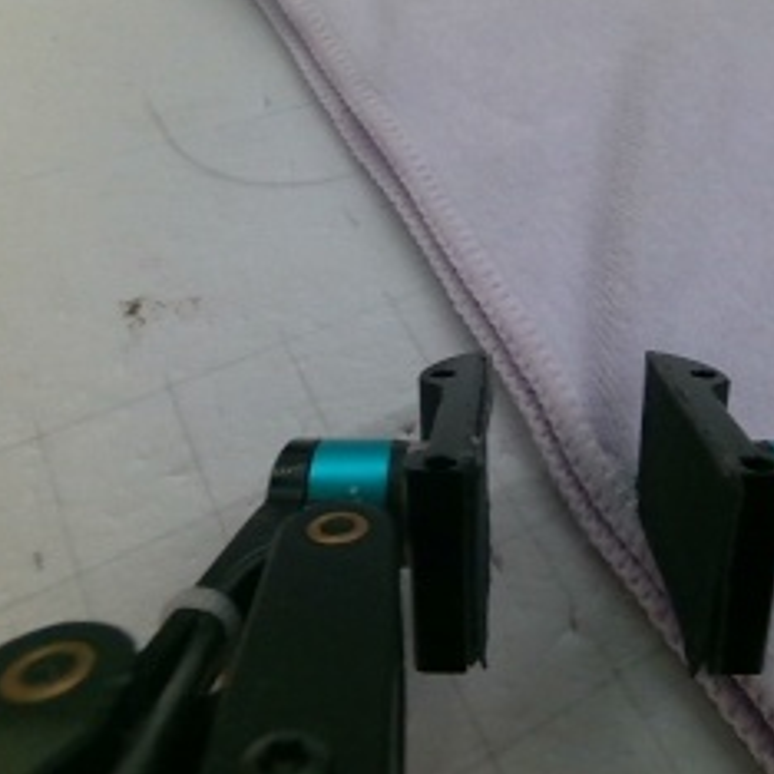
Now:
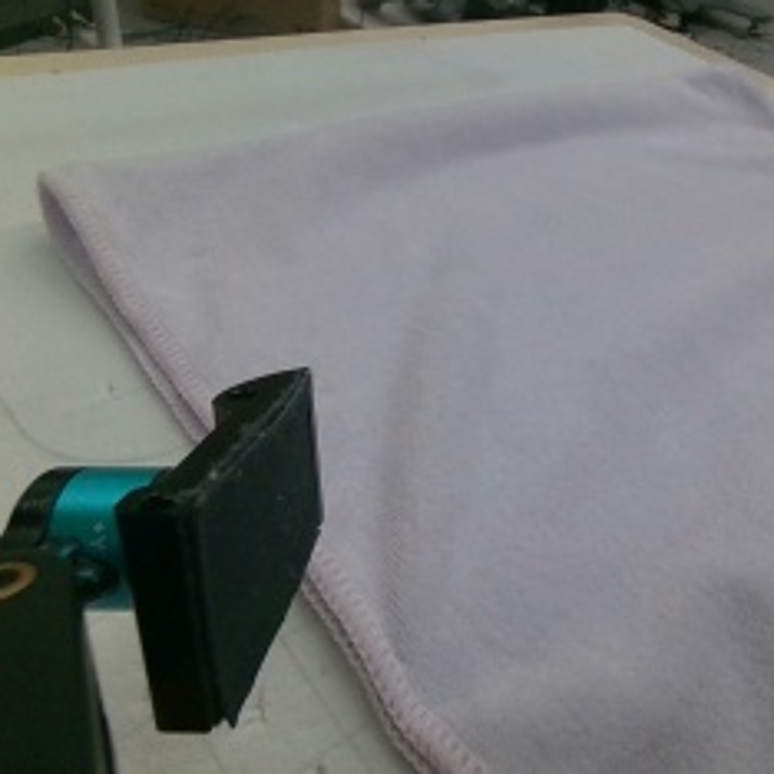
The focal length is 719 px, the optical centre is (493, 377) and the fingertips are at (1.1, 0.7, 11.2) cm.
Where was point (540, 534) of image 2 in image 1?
out of view
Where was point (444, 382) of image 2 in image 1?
[671, 120]
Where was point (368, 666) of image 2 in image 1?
[567, 453]
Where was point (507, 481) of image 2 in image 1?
[748, 248]
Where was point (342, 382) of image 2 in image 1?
[541, 109]
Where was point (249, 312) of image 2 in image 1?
[432, 17]
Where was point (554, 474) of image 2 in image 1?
out of view
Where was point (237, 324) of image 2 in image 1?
[418, 30]
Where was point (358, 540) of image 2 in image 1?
[560, 297]
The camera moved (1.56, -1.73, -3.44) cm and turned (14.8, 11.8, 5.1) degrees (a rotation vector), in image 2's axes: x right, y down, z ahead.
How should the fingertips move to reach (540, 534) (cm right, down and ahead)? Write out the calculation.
Match in image 1: out of view, so can't triangulate
Estimated depth ≈ 17.2 cm
Right of the camera = (x − centre x) × depth ÷ focal length = (540 − 493) × 17.2 ÷ 719 = 1.1 cm
Down from the camera = (y − centre y) × depth ÷ focal length = (534 − 377) × 17.2 ÷ 719 = 3.8 cm
From the fingertips = (right, down, depth) − fingertips = (1.1, 3.8, 17.2) − (1.1, 0.7, 11.2) = (0.0, 3.1, 6.0) cm
Between the fingers? no
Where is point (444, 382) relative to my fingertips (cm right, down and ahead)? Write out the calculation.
Match in image 1: (671, 120)
Lens distortion: small
Corrected for the turn = (671, 120) rotated by (-14.8, -11.8, -5.1) degrees = (500, 313)
Disparity in y = 313 − 382 = -69 px
Pixels from centre = 313 − 377 = -64 px
Depth = (focal length × move down − pixels from centre × move ahead) ÷ disparity = (719 × (-1.73) − (-64) × (-3.44)) ÷ (-69) = (-1243.87 − 220.16) ÷ (-69) = -1464.03 ÷ (-69) = 21.2 cm
Right of the camera = (x − centre x) × depth ÷ focal length = (444 − 493) × 21.2 ÷ 719 = -1.4 cm
Down from the camera = (y − centre y) × depth ÷ focal length = (382 − 377) × 21.2 ÷ 719 = 0.1 cm
From the fingertips = (right, down, depth) − fingertips = (-1.4, 0.1, 21.2) − (1.1, 0.7, 11.2) = (-2.5, -0.6, 10.0) cm
Between the fingers? no
